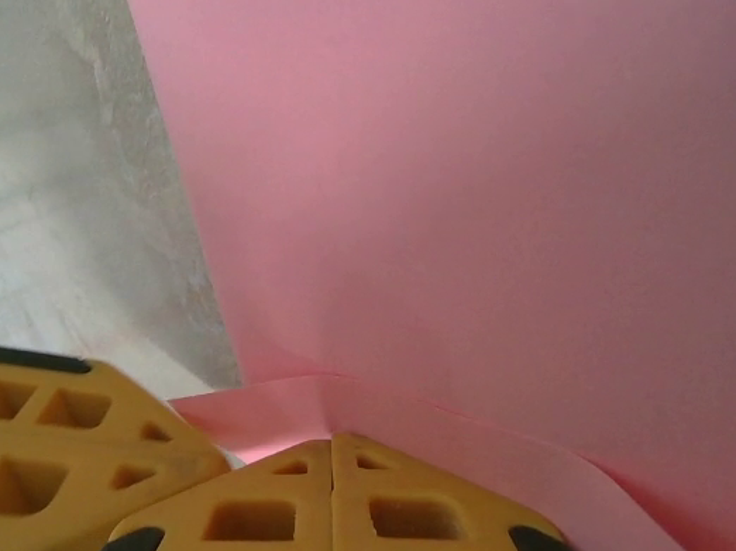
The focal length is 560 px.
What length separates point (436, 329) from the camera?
66 mm

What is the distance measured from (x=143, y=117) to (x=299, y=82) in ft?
0.14

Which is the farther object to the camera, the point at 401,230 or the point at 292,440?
the point at 292,440

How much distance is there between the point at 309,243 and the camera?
3.01 inches

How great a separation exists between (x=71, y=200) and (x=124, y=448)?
3.39 inches

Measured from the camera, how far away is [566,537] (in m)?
0.06

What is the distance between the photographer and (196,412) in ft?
0.35

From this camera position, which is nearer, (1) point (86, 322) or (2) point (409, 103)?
(2) point (409, 103)

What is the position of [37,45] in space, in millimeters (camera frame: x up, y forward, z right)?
(50, 115, -72)

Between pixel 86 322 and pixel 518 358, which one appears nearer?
pixel 518 358

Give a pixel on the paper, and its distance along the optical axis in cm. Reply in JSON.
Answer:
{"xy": [494, 154], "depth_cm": 5.1}

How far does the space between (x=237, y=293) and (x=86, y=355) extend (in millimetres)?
143

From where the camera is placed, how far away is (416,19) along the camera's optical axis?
5.0 centimetres

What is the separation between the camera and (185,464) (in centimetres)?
8.5

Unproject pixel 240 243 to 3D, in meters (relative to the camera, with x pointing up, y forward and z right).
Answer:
(0.005, 0.089, -0.021)

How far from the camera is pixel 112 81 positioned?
0.10 metres

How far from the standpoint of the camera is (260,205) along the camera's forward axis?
8.1cm
